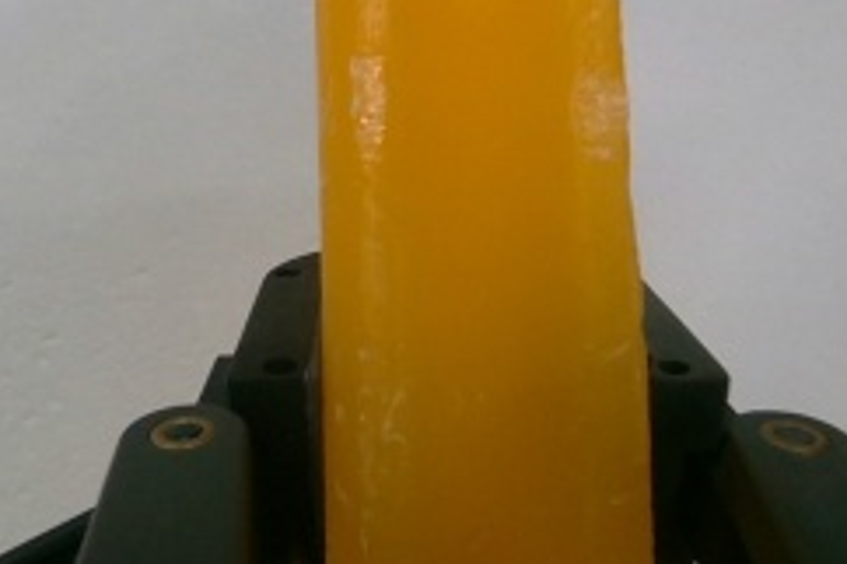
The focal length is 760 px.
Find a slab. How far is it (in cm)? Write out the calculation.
Position in the image: (477, 338)
Edge pixels: (322, 342), (640, 331)
Size in pixels = √((640 − 322)² + (342 − 331)²) = 318 px
Actual size ≈ 3.2 cm
Depth = focal length × actual size / size in pixels = 760 × 3.2 / 318 = 7.6 cm
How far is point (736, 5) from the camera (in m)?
0.19
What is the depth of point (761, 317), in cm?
17.5
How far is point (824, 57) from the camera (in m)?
0.19
